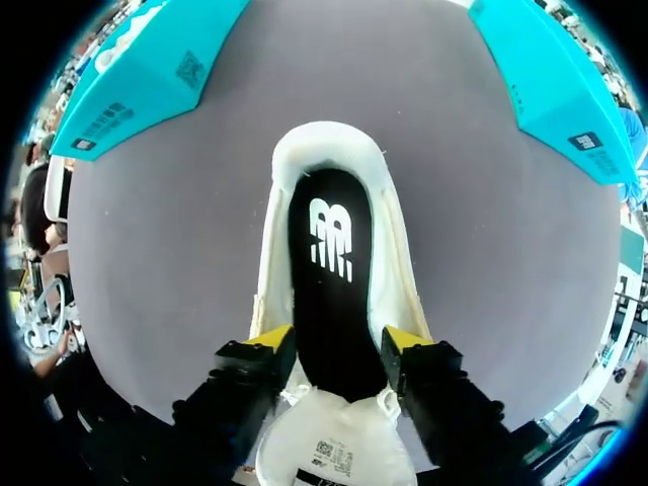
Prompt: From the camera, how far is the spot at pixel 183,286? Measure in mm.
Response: About 196 mm from the camera.

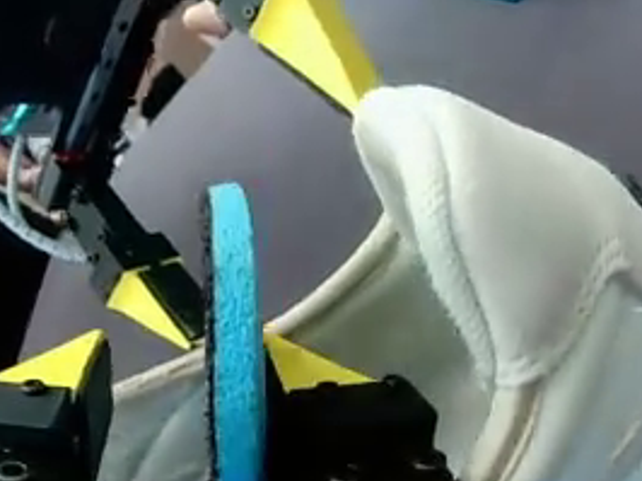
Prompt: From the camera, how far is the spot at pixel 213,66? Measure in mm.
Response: About 712 mm from the camera.

